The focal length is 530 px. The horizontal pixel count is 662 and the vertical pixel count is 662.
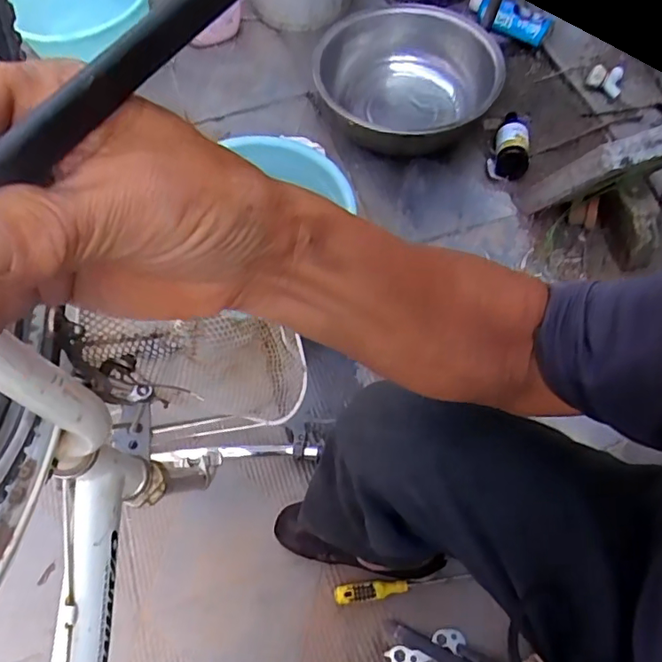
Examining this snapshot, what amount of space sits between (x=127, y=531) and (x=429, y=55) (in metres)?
1.017

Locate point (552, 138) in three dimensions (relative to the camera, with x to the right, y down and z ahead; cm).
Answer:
(44.7, -38.5, 111.1)

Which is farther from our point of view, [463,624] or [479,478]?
[463,624]

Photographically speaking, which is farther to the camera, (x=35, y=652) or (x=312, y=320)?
(x=35, y=652)

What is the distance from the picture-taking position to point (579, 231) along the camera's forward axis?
3.355 ft

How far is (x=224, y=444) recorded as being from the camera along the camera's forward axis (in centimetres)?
84.5

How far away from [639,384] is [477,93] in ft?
3.686

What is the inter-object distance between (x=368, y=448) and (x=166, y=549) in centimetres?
55.2

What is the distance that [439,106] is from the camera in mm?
1169

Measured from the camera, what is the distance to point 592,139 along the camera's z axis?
1.105m

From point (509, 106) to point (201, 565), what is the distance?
3.420ft

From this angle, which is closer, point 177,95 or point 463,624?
point 463,624

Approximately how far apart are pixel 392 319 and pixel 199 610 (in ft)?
2.330

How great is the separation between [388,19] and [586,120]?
0.439 m

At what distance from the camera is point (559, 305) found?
1.028 feet

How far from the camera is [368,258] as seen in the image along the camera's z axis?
24.6 centimetres

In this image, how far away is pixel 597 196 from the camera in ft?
3.094

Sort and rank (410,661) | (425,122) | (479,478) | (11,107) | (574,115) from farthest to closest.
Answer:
1. (425,122)
2. (574,115)
3. (410,661)
4. (479,478)
5. (11,107)

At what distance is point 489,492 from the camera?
1.268 ft

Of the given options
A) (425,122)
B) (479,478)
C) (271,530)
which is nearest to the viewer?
(479,478)

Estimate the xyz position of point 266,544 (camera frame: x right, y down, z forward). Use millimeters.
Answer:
(-101, 335, 811)

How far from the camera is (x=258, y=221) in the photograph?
18.4 centimetres

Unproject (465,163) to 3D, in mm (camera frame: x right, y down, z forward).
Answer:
(277, -341, 1128)
